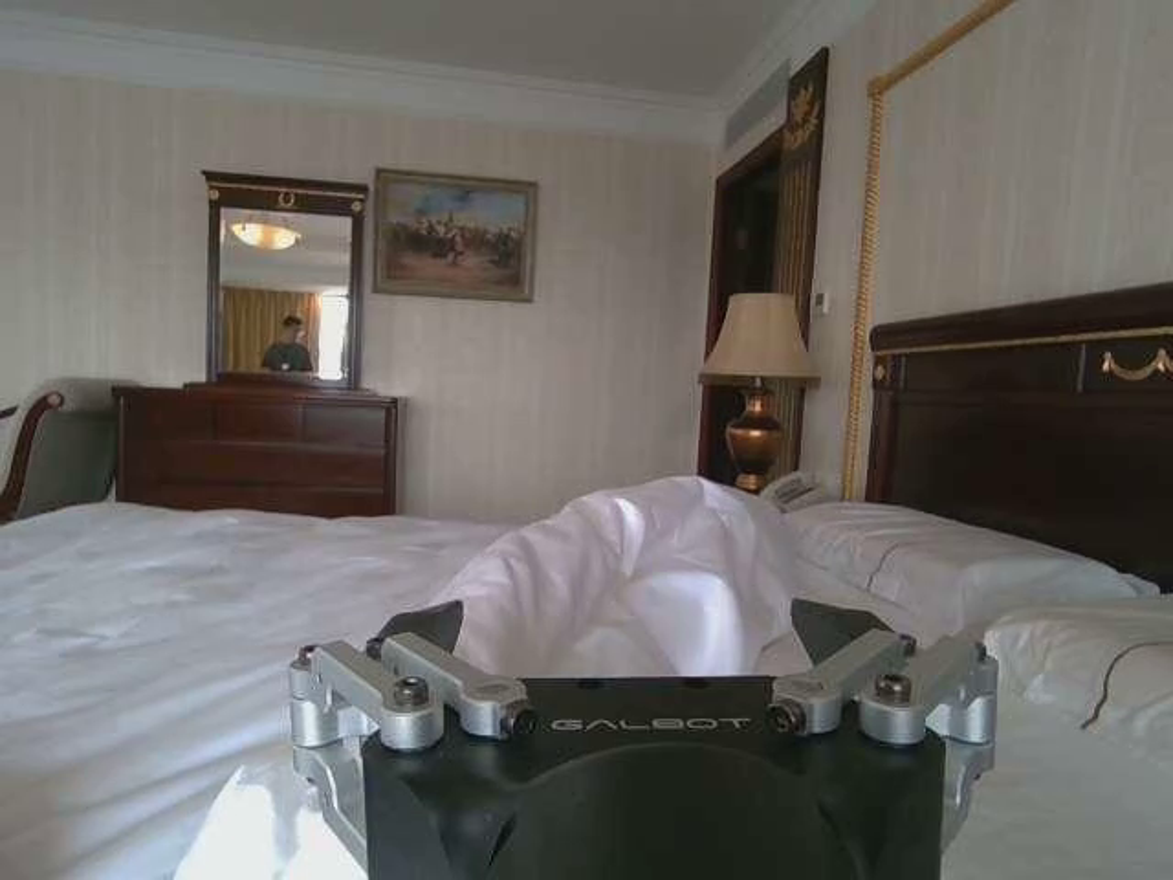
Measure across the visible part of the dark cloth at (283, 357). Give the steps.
Actual size ≈ 21.5 cm
Edges: (264, 357), (310, 357)
Size in pixels = 310 - 264 = 46 px
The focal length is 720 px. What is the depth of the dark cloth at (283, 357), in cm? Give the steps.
Depth = focal length × actual size / size in pixels = 720 × 21.5 / 46 = 336.5 cm
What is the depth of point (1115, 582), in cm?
128.1
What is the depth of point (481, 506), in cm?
375.7
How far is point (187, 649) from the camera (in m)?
0.85
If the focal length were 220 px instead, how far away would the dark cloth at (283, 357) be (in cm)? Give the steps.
Depth = focal length × actual size / size in pixels = 220 × 21.5 / 46 = 102.8 cm
